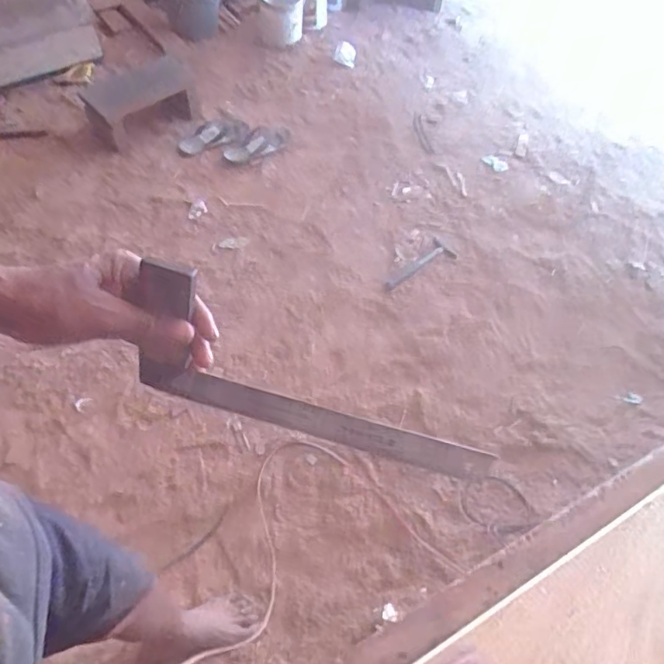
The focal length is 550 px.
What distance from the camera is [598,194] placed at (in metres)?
1.798

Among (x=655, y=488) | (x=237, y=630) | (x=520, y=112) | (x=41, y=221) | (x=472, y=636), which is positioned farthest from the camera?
(x=520, y=112)

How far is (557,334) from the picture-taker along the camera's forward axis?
1.484 metres

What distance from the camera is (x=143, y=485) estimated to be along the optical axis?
1.239 metres

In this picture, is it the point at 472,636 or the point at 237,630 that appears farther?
the point at 237,630

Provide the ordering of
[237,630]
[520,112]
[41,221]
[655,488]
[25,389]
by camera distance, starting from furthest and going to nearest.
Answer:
[520,112]
[41,221]
[25,389]
[237,630]
[655,488]

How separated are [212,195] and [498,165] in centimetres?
95.9

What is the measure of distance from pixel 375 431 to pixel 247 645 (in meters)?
0.855

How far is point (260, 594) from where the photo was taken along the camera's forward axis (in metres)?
1.140

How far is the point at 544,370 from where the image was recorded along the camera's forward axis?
1427 millimetres

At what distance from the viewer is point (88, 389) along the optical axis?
53.42 inches

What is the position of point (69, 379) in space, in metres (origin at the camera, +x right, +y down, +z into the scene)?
(-0.659, 0.120, 1.377)

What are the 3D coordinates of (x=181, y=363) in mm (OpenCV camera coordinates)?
(-124, 26, 455)

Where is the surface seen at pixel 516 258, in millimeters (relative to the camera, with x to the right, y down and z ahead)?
(548, -218, 1631)

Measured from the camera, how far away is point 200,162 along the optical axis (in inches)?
69.36

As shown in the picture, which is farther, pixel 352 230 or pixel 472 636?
pixel 352 230

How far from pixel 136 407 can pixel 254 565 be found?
1.576ft

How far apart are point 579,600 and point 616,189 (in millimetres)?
1764

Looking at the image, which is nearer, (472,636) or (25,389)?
(472,636)

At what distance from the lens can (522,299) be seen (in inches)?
60.61

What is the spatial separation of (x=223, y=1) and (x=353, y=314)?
1324 millimetres

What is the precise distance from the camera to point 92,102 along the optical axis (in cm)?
177.9

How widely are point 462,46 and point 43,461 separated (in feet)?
7.137
